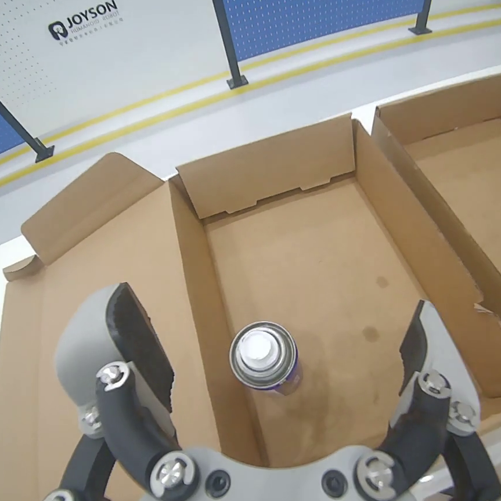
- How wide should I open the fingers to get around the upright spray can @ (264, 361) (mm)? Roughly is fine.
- approximately 43 millimetres
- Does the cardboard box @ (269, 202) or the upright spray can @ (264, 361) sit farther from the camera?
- the cardboard box
